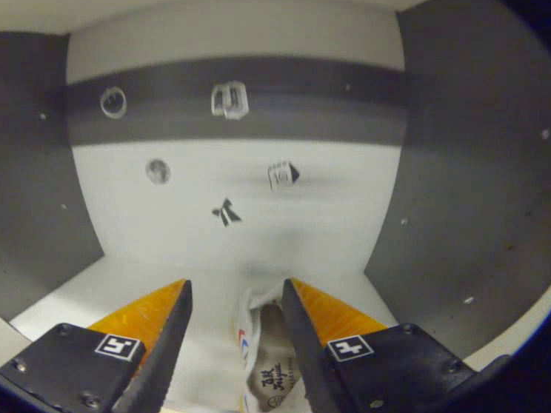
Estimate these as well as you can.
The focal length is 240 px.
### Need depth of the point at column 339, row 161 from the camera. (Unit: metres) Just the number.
0.288

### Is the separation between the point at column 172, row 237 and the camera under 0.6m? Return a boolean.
true

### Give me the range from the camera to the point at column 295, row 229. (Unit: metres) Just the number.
0.336

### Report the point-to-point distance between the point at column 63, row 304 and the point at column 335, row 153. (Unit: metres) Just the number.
0.448

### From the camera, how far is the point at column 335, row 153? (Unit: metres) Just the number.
0.283

